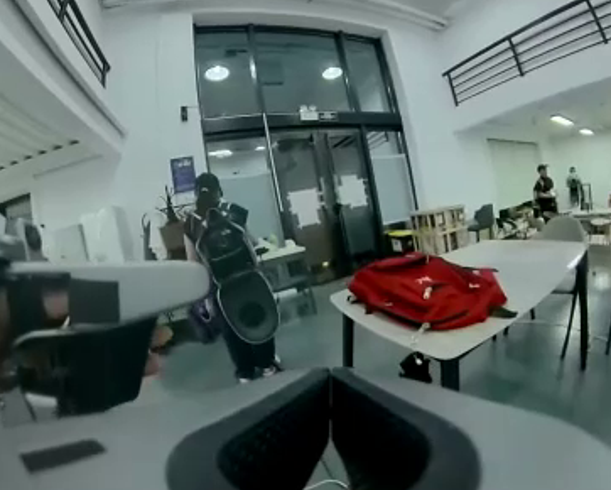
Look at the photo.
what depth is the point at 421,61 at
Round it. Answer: 4.0 meters
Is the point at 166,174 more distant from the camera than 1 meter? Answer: Yes
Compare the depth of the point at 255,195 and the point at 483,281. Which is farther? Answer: The point at 255,195
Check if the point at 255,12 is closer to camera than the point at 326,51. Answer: Yes
